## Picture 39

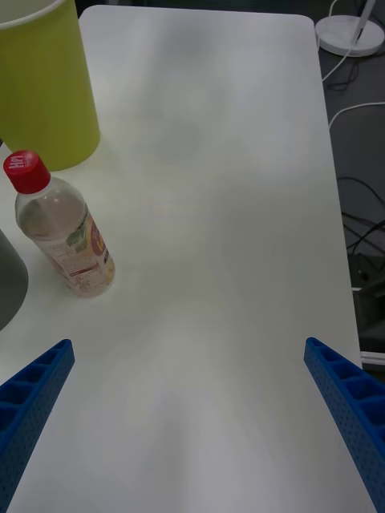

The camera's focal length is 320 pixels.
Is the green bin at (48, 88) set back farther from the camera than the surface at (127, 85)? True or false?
False
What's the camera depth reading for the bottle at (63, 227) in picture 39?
Around 29.8 centimetres
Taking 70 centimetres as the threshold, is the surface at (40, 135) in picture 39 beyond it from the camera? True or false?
False
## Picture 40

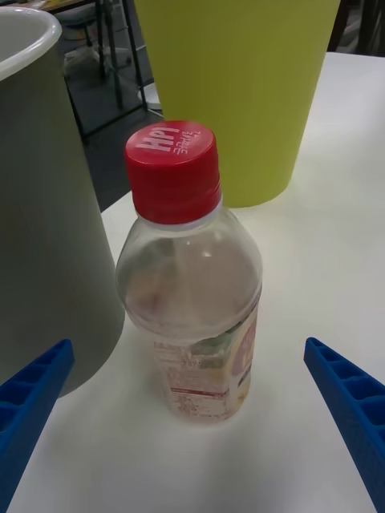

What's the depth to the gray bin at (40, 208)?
Around 15.4 centimetres
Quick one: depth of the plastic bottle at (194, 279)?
Around 12.0 centimetres
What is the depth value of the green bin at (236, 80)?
Around 27.6 centimetres
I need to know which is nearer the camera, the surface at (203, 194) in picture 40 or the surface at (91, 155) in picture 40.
The surface at (203, 194) in picture 40
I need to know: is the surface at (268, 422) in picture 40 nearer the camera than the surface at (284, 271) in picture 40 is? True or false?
True
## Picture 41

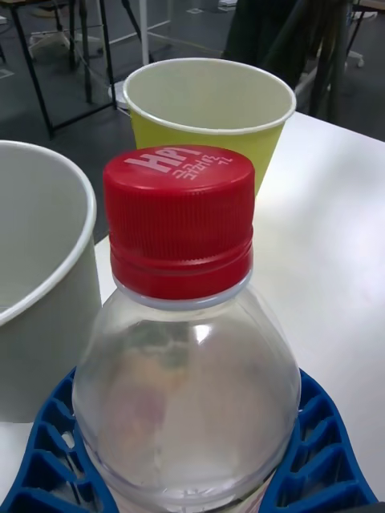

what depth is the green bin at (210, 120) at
Around 49.1 centimetres
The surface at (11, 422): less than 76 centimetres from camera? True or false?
True
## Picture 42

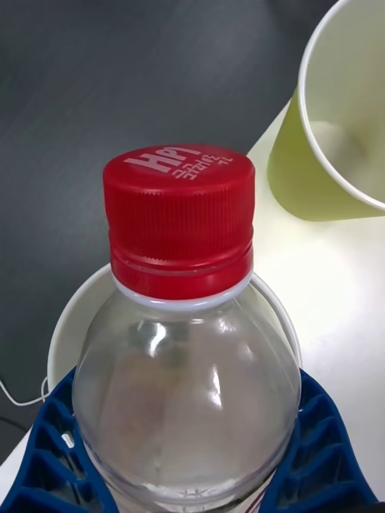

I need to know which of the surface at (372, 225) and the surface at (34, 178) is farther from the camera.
The surface at (34, 178)
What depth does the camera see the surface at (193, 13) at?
Around 125.6 centimetres
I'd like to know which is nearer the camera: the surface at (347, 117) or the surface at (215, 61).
The surface at (347, 117)
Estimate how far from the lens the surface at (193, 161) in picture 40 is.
Around 9.5 centimetres
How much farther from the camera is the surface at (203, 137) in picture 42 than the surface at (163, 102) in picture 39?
61.1 centimetres
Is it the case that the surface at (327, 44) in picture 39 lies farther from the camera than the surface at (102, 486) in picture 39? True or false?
True
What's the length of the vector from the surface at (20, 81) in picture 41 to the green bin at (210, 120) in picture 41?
Around 287.4 centimetres
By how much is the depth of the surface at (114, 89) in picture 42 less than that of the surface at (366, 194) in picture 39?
26.0 centimetres
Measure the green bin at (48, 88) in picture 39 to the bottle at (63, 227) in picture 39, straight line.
Around 24.6 centimetres
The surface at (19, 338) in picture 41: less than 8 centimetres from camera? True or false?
False
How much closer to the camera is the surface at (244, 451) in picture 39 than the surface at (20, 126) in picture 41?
182.6 centimetres
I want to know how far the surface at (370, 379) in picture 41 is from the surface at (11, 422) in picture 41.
Around 42.2 centimetres
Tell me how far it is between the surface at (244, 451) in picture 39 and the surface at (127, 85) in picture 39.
Around 69.1 centimetres
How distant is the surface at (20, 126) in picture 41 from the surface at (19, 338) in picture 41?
Around 242.0 centimetres
